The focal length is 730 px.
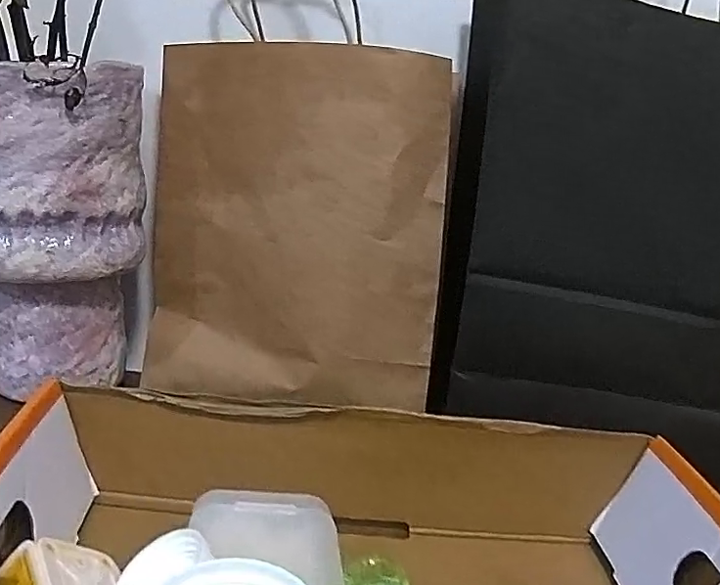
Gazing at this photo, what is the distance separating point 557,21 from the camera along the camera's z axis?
17.24 inches

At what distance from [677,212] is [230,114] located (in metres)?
0.312

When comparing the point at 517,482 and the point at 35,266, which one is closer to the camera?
the point at 517,482

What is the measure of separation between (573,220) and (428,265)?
10.7cm

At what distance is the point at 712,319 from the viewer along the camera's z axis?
1.532 feet

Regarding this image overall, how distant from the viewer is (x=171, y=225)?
0.524 meters

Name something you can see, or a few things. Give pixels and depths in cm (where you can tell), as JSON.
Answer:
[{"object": "clear plastic tub", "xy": [264, 534]}, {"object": "cardboard box", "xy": [484, 451], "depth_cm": 37.8}, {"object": "smaller white cap", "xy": [166, 559]}]

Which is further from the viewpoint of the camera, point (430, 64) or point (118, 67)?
point (430, 64)

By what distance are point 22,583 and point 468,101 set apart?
1.406 ft

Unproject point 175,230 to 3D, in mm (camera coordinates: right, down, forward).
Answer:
(-133, -47, 524)

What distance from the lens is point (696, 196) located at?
453mm

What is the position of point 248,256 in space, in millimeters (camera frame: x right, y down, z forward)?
(-77, -26, 510)

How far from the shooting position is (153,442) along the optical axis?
361 mm

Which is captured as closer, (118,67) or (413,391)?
(118,67)

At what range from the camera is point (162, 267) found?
1.743 feet

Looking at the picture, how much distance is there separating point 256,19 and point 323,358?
262mm

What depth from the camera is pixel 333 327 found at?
0.505 meters

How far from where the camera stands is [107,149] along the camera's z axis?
458 millimetres
